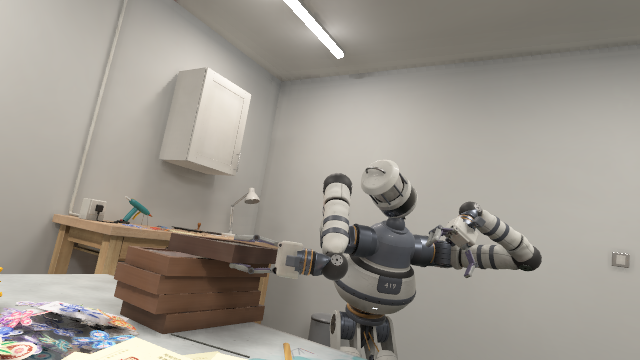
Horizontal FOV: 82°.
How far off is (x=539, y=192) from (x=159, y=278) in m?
2.613

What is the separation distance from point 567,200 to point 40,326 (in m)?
2.863

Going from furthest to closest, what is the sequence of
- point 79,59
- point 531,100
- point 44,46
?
1. point 531,100
2. point 79,59
3. point 44,46

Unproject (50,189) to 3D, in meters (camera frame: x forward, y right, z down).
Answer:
(2.203, -1.607, 0.057)

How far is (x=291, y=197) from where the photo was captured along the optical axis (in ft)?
11.983

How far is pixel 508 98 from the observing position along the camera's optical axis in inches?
111.87

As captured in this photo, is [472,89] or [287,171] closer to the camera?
[472,89]

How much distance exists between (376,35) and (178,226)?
219.3cm

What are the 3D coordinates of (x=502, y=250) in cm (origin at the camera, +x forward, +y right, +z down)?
(126.8, 62.6, 24.2)

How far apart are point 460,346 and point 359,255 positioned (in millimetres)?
1830

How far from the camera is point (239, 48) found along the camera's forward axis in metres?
3.452

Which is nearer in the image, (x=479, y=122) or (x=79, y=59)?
(x=79, y=59)

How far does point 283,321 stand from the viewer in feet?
11.148

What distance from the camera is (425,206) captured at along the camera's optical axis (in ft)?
9.774

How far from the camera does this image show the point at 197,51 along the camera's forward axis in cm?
306.7

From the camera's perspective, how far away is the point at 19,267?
2.092 meters

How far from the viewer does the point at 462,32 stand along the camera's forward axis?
2.678m

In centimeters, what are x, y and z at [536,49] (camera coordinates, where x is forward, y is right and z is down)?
(274.0, 160.5, -96.8)

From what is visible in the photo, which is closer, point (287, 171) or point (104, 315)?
point (104, 315)

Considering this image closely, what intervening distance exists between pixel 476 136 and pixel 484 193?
0.458 meters

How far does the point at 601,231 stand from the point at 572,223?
16.0 centimetres

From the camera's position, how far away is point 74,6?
2.261 m

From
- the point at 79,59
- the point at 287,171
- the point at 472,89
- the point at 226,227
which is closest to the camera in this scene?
the point at 79,59
